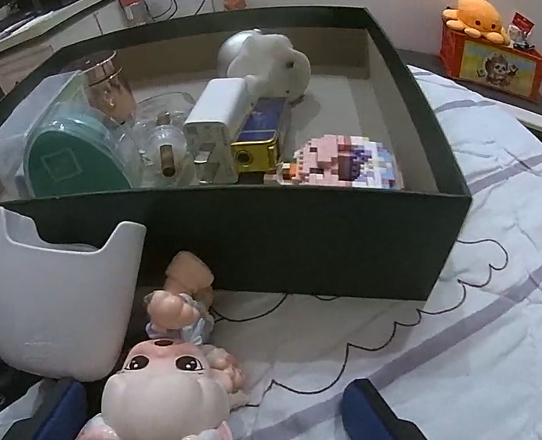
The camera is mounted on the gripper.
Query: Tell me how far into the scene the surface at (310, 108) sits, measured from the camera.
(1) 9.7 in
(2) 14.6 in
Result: 1
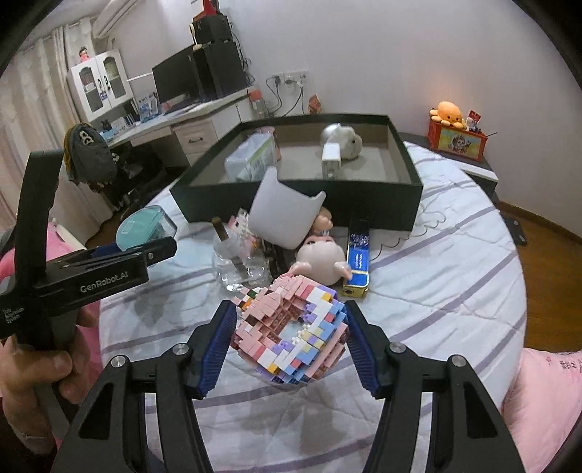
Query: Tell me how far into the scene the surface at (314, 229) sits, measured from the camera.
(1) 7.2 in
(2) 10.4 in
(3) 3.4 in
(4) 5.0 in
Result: 1
